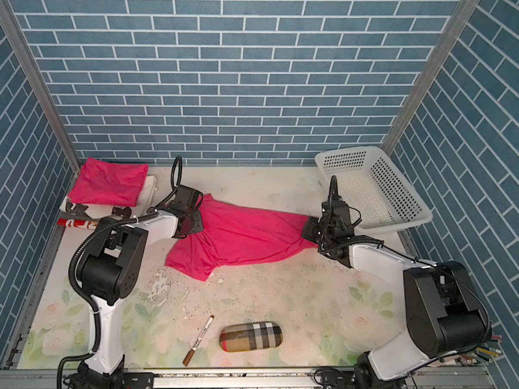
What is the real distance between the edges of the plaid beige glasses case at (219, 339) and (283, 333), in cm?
16.5
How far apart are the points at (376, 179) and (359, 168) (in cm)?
7.3
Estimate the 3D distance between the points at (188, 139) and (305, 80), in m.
0.451
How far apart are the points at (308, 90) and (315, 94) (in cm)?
3.2
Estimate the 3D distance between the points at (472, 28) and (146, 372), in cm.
121.4
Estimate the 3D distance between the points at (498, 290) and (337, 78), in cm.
70.2
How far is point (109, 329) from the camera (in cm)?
59.4
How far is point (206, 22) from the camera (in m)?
0.858
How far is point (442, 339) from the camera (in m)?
0.454
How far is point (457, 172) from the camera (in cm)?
86.7
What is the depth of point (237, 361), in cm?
79.8
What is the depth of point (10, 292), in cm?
86.8
